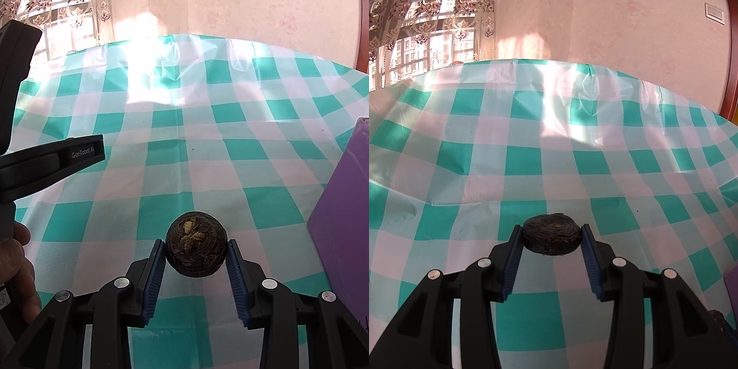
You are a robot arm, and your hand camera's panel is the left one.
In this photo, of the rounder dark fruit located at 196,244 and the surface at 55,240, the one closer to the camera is the rounder dark fruit located at 196,244.
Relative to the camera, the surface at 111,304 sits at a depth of 60 millimetres.
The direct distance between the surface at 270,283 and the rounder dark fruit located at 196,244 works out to 46 millimetres.
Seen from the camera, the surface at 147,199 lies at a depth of 213 millimetres.
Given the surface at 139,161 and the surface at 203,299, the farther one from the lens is the surface at 139,161.
